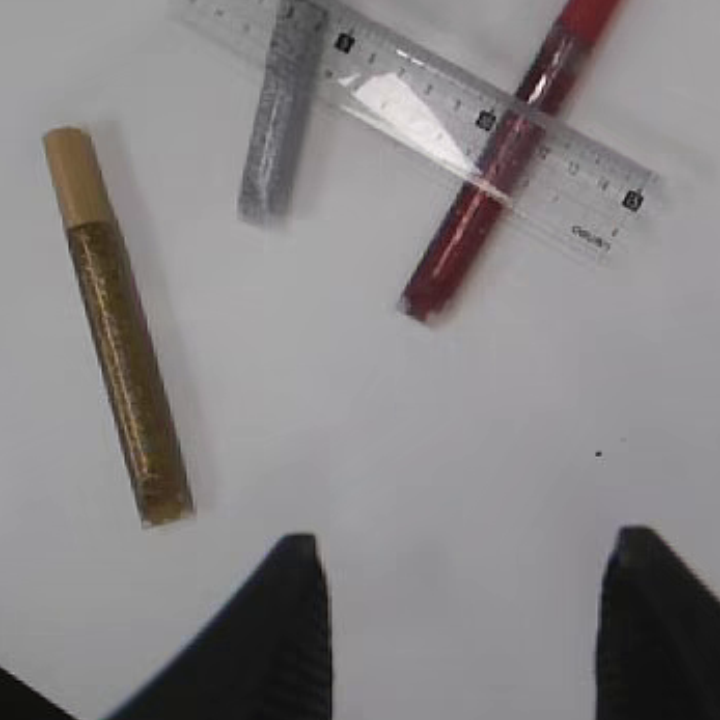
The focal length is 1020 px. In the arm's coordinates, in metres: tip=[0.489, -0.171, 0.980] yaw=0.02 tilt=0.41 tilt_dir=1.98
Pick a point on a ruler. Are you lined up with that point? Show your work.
Ruler: at (579, 198)
Spot straight below the gripper: (548, 397)
Error right in the picture ≈ 0.010 m
Error up in the picture ≈ 0.060 m
Picture right, in the arm's axes = (cos(yaw), sin(yaw)) = (cos(0.02), sin(0.02)) = (1.000, 0.020)
Picture up, in the arm's axes = (-sin(yaw), cos(yaw)) = (-0.020, 1.000)
Move = error right × picture right + error up × picture up = 0.010 × (1.000, 0.020) + 0.060 × (-0.020, 1.000) = (0.009, 0.060) m
Goal = tip + move = (0.489, -0.171) + (0.009, 0.060) = (0.498, -0.111) m
Length of the move = √(0.009² + 0.060²) = 0.061 m
Lined up (within 0.02 m)? 0.061 ≥ 0.02, so no
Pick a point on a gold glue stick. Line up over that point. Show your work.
Gold glue stick: at (119, 328)
Spot straight below the gripper: (548, 397)
Error right in the picture ≈ -0.135 m
Error up in the picture ≈ 0.022 m
Picture right, in the arm's axes = (cos(yaw), sin(yaw)) = (cos(0.02), sin(0.02)) = (1.000, 0.020)
Picture up, in the arm's axes = (-sin(yaw), cos(yaw)) = (-0.020, 1.000)
Move = error right × picture right + error up × picture up = -0.135 × (1.000, 0.020) + 0.022 × (-0.020, 1.000) = (-0.135, 0.019) m
Goal = tip + move = (0.489, -0.171) + (-0.135, 0.019) = (0.354, -0.152) m
Length of the move = √((-0.135)² + 0.019²) = 0.136 m
Lined up before the move (within 0.02 m)? 0.136 ≥ 0.02, so no
